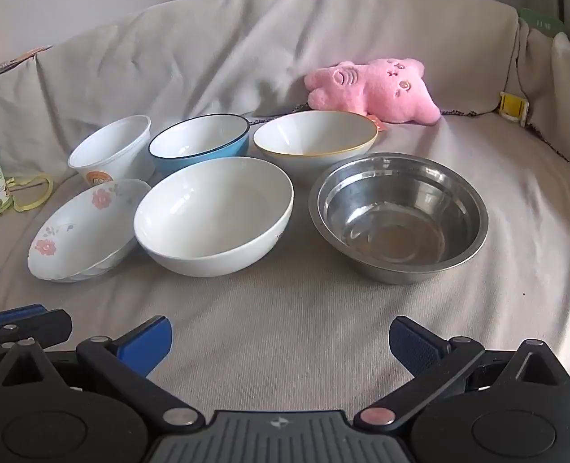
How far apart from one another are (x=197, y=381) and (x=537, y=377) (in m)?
0.24

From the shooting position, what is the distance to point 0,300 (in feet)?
1.09

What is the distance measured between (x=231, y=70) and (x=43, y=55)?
0.43 m

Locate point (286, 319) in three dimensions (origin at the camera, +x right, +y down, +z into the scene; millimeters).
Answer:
(1, 75, 279)

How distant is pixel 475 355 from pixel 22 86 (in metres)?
0.85

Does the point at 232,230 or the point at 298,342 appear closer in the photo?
the point at 298,342

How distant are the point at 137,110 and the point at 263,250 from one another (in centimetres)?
49.0

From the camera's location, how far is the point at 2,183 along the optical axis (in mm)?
504

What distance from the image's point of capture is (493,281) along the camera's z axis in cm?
27.8

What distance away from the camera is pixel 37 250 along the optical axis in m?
0.34

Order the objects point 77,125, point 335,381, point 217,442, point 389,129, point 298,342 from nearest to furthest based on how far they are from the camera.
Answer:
1. point 217,442
2. point 335,381
3. point 298,342
4. point 389,129
5. point 77,125

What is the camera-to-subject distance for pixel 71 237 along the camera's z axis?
1.283 ft

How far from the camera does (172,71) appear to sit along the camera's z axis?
563mm

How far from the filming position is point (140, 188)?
40.5cm

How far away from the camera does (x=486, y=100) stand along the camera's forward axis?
24.17 inches

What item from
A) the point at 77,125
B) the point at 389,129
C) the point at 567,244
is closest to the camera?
the point at 567,244

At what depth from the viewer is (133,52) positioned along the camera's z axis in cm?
53.0

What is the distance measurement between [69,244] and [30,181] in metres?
0.38

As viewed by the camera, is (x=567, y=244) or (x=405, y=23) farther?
(x=405, y=23)

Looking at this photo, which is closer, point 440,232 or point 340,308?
point 340,308

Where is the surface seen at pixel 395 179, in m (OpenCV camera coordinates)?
(0.121, -0.058, 0.350)

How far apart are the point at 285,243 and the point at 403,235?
0.404ft

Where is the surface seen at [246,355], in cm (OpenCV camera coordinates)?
(-3.1, 10.0, 25.7)
